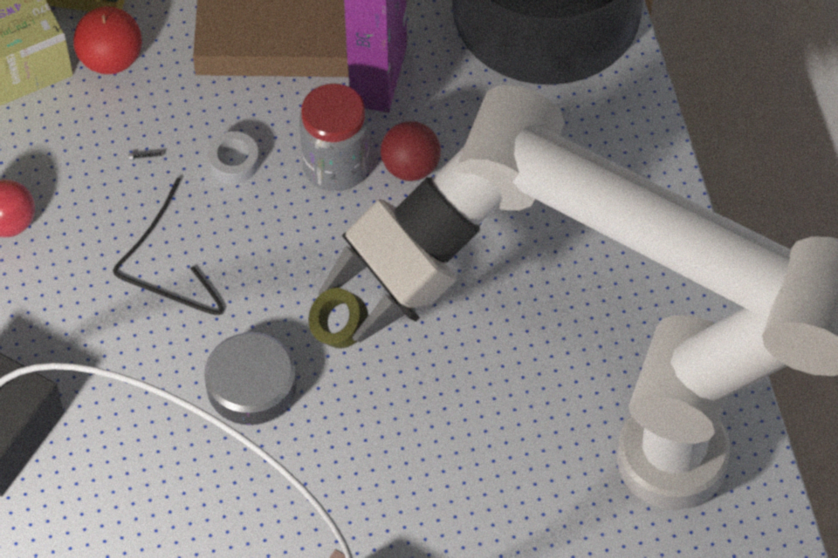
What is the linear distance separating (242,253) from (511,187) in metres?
0.328

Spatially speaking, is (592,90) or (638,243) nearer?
(638,243)

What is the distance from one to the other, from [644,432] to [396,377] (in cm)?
25.4

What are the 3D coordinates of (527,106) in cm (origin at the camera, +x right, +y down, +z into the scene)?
(9.8, -15.5, 248.8)

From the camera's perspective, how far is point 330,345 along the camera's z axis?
254.6 cm

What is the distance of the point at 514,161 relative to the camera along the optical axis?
2462 mm

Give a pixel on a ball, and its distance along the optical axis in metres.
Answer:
(410, 151), 2.674 metres

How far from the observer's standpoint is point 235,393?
256.4 cm

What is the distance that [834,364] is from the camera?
2.230 meters

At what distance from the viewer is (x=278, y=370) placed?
257.6 centimetres

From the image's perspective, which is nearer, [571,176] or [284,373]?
[571,176]

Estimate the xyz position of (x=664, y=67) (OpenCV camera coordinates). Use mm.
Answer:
(248, -214, 2788)

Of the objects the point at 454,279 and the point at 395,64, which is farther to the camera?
the point at 395,64

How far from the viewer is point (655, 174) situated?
8.934ft

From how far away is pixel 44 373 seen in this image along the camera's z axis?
261.6 centimetres

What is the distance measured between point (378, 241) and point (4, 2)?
49.6 centimetres

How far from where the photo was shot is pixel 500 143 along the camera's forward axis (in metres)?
2.468

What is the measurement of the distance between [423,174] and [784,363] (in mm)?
553
